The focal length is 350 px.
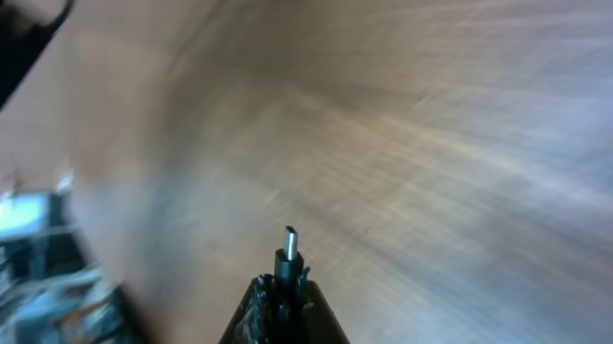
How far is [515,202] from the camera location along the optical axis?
0.534 ft

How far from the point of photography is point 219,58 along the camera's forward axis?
32.8cm

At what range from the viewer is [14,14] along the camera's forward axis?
0.164 metres

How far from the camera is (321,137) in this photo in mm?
244

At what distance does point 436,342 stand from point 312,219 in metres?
0.107

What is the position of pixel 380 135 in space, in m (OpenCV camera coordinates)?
(0.044, -0.022, 0.211)

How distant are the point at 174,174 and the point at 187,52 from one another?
13.8 cm

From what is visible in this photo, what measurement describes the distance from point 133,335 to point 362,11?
478 mm

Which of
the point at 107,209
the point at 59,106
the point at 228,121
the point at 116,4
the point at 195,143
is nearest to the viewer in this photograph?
the point at 228,121

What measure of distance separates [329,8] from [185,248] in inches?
11.55

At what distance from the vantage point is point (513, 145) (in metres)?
0.163

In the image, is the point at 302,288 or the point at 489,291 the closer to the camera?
the point at 302,288

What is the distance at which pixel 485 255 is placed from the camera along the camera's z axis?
6.80 inches

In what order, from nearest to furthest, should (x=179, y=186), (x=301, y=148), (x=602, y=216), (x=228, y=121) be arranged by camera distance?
(x=602, y=216), (x=301, y=148), (x=228, y=121), (x=179, y=186)

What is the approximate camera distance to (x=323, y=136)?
242 millimetres

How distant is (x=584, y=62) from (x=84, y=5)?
785 millimetres

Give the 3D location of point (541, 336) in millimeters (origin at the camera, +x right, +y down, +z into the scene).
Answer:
(104, 73, 158)

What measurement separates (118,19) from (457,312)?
58.5cm

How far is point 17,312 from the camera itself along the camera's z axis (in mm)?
1822

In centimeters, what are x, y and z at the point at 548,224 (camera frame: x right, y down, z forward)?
(10.5, 2.3, 15.4)

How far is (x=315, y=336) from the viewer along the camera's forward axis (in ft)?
0.207

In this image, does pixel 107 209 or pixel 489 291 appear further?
pixel 107 209
